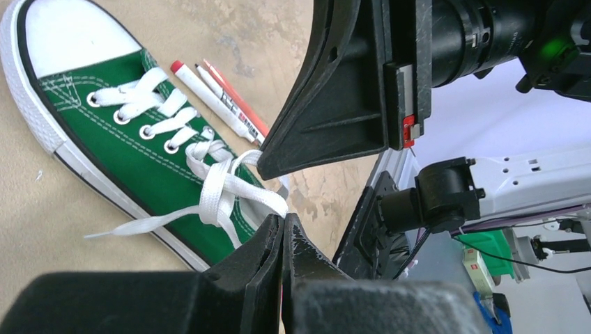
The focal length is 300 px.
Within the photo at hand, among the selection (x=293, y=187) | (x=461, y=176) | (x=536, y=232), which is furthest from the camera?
(x=536, y=232)

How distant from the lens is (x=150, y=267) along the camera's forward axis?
208mm

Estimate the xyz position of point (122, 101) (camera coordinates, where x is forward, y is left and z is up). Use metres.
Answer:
(0.181, 0.108, 0.042)

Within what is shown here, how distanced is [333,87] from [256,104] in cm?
19.5

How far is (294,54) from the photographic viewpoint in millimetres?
457

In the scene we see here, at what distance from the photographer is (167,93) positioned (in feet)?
0.657

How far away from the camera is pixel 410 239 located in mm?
508

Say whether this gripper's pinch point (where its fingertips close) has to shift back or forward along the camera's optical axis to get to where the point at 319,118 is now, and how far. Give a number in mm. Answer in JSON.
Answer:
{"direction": "forward", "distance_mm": 29}

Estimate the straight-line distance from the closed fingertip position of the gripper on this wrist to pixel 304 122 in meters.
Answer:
0.060

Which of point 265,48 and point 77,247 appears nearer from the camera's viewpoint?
point 77,247

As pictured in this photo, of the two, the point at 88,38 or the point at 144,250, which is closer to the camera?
the point at 88,38

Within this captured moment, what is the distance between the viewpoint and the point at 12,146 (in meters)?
0.172

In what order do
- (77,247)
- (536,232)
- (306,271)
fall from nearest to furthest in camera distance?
(306,271)
(77,247)
(536,232)

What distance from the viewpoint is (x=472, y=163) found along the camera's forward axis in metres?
0.381

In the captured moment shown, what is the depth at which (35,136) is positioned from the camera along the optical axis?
0.581 feet

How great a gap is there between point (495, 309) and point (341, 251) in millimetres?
530

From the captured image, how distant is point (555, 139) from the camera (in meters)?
0.578

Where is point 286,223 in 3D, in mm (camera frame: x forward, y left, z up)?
(124, 5, -22)

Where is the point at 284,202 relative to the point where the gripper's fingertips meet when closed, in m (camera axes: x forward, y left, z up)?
(-0.006, 0.000, 0.009)

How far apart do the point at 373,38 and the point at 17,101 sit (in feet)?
0.668

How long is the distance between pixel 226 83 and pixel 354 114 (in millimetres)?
181

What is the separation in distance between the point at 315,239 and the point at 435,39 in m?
0.249

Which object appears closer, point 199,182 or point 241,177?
point 199,182

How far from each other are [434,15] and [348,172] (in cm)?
31.1

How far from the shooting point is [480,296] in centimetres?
70.0

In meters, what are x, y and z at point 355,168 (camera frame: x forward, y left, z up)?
(0.488, -0.091, 0.003)

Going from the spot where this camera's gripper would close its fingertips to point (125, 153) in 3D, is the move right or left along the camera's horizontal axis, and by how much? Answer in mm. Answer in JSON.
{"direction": "left", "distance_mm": 100}
